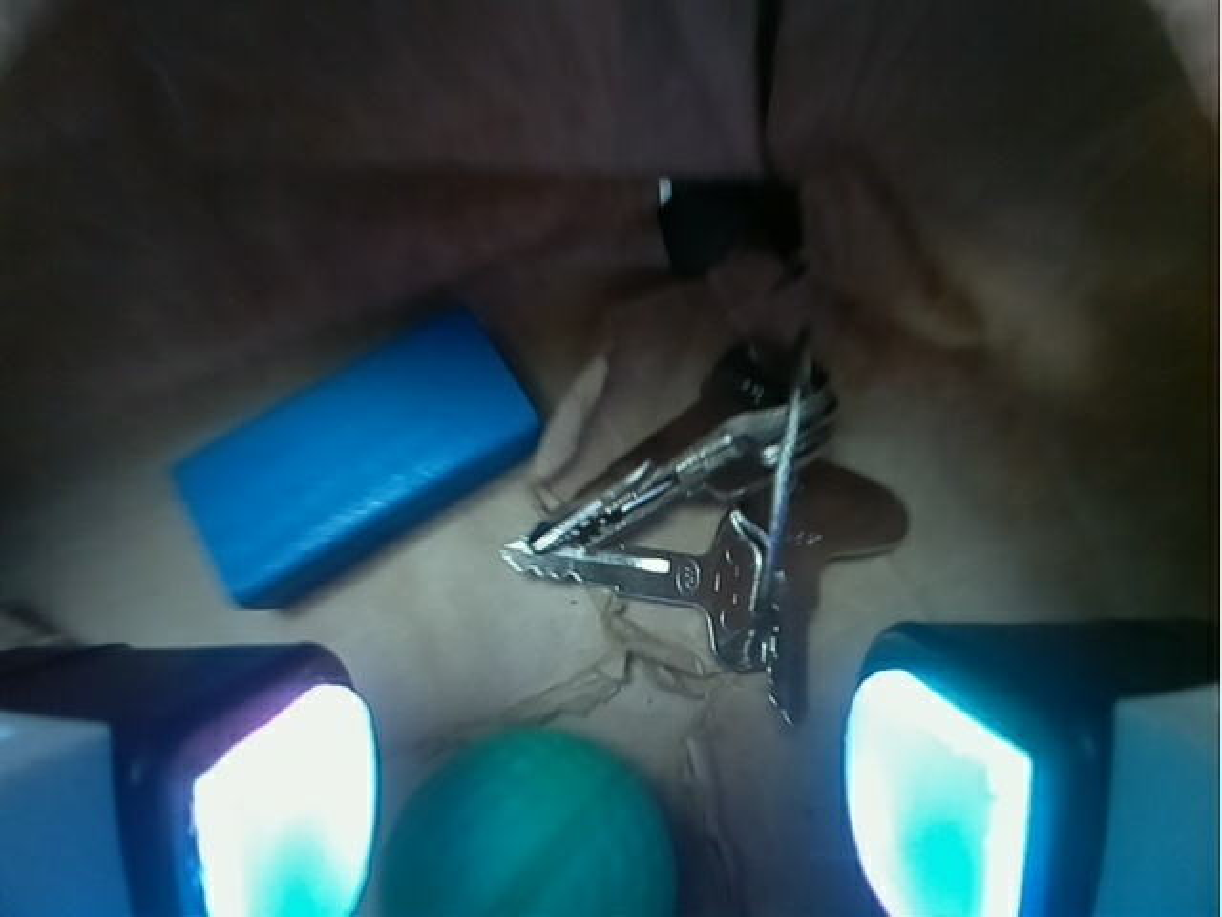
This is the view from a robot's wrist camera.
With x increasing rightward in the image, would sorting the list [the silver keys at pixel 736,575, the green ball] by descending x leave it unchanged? yes
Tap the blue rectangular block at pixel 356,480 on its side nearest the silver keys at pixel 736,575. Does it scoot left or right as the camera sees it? left
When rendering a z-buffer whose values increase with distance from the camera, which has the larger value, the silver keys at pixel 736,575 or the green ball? the silver keys
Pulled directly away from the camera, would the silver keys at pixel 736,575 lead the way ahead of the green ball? yes
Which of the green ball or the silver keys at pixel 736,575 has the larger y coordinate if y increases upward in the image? the silver keys
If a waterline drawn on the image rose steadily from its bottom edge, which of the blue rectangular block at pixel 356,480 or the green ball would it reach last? the blue rectangular block
